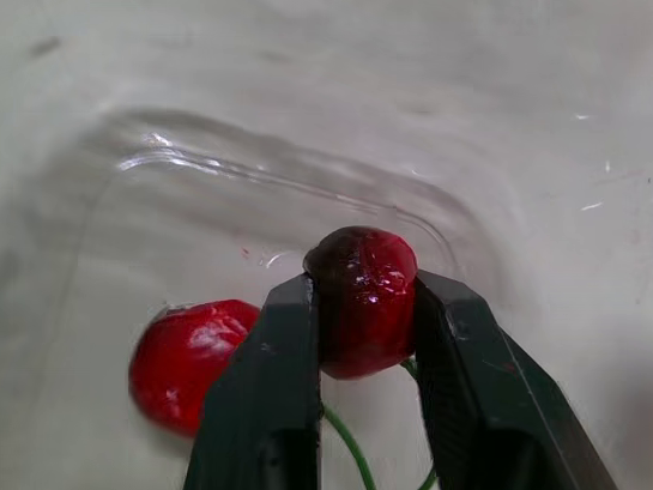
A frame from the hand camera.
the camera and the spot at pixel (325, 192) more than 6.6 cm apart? Yes.
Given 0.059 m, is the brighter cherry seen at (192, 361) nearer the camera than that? No.
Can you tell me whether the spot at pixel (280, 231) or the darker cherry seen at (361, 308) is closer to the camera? darker cherry seen at (361, 308)
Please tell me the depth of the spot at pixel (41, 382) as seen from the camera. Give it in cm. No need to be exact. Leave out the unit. 10
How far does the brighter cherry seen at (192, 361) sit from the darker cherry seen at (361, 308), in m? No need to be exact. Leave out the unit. 0.04
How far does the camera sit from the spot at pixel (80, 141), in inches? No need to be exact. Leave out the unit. 4
